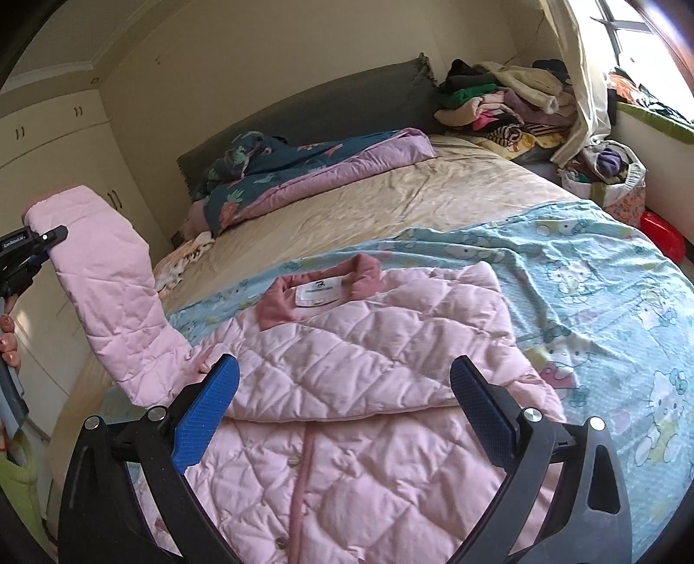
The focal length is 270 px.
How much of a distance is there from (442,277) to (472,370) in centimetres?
28.3

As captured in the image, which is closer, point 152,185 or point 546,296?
point 546,296

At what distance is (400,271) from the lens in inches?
17.15

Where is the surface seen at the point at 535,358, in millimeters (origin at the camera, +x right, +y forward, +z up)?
(224, 248, -87)

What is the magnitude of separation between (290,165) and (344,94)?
818 millimetres

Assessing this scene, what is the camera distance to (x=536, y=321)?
28.7 centimetres

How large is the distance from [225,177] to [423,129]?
4.475ft

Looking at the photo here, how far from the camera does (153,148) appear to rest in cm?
183.7

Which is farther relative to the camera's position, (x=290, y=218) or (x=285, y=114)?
(x=285, y=114)

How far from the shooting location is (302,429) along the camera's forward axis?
26.7 centimetres

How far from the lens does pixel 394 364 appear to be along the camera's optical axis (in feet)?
0.903

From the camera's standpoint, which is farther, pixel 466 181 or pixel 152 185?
pixel 152 185

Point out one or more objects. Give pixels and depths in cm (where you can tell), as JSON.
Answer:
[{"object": "pale pink quilted padded jacket", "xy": [347, 390], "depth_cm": 25.7}, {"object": "wide bed", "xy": [434, 190], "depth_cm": 76.5}, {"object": "grey headboard", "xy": [328, 104], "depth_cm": 158.6}, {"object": "rumpled dark floral quilt", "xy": [303, 164], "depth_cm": 126.0}, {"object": "light blue cartoon-print sheet", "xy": [607, 294]}]

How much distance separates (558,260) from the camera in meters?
0.344

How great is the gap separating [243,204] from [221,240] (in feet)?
0.682

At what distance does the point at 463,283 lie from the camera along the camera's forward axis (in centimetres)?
32.8

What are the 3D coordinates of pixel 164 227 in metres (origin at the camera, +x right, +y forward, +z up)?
(-1.952, 2.343, 0.615)

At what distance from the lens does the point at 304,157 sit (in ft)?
4.202
